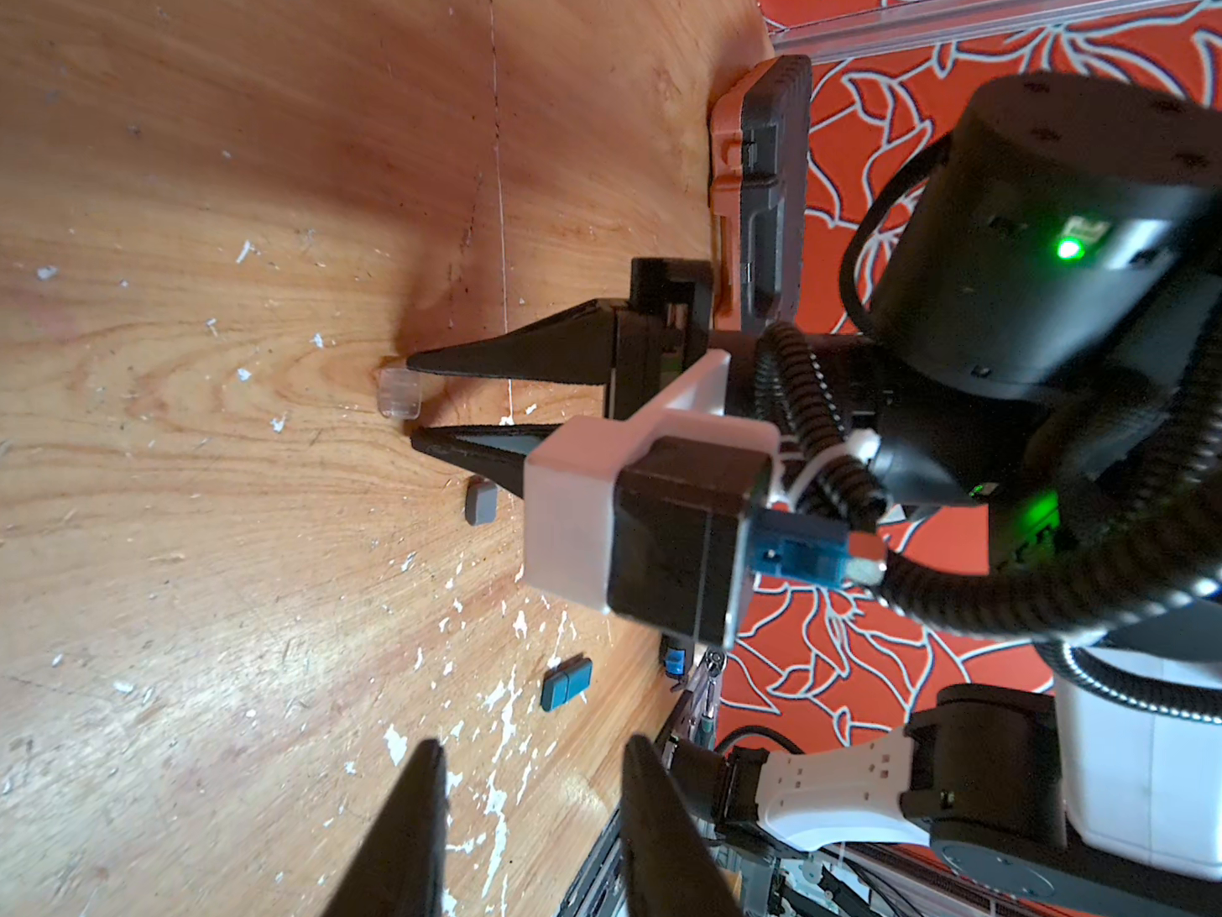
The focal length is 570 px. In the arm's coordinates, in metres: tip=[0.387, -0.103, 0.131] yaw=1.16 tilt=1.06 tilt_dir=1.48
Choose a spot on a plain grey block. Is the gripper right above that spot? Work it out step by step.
Plain grey block: at (477, 510)
Spot straight below the gripper: (179, 609)
Gap right in the picture: about 0.125 m
Gap up in the picture: about -0.006 m (measured in the arm's xy plane; from this camera angle, the point appears above the landing spot)
Picture right, in the arm's axes = (cos(yaw), sin(yaw)) = (cos(1.16), sin(1.16)) = (0.399, 0.917)
Picture up, in the arm's axes = (-sin(yaw), cos(yaw)) = (-0.917, 0.399)
Move = gap right * picture right + gap up * picture up = 0.125 * (0.399, 0.917) + (-0.006) * (-0.917, 0.399) = (0.055, 0.112) m
Goal = tip + move = (0.387, -0.103) + (0.055, 0.112) = (0.442, 0.009) m
Distance to move = sqrt(0.055^2 + 0.112^2) = 0.125 m
Lined up (within 0.02 m)? 0.125 >= 0.02, so no
